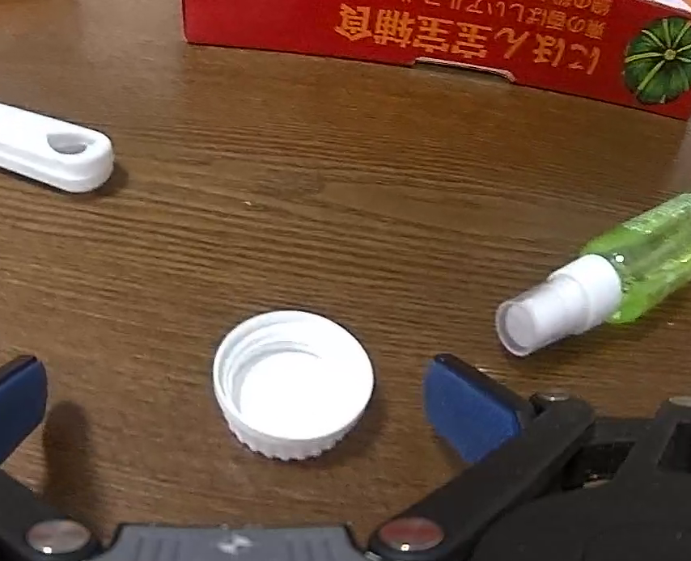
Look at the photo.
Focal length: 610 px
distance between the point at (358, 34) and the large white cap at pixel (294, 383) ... 9.0 inches
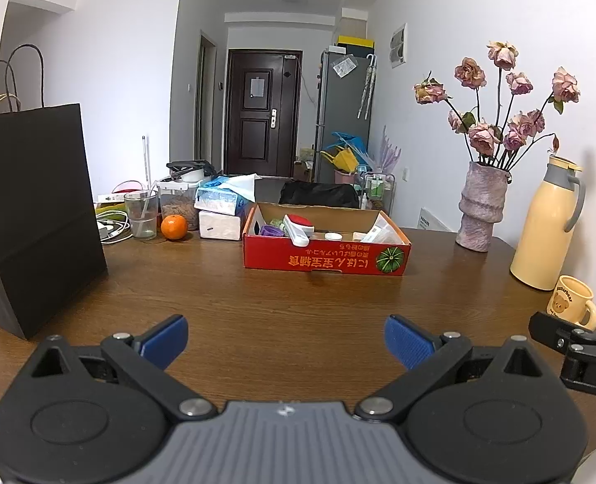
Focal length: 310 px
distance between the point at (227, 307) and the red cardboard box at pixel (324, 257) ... 8.5 inches
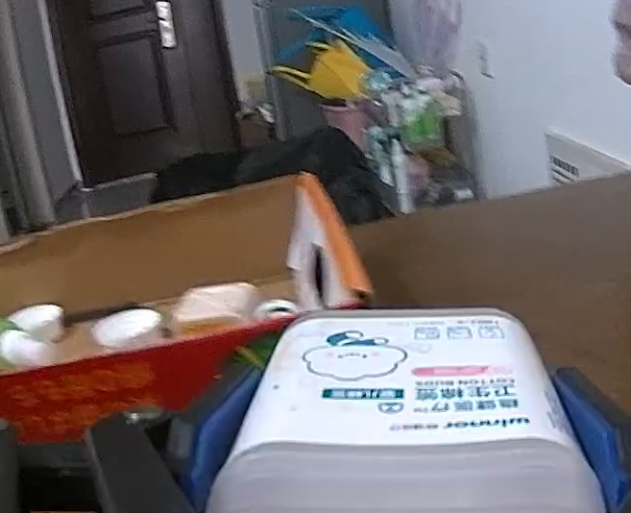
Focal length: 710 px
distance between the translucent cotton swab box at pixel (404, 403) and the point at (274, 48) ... 118.0 inches
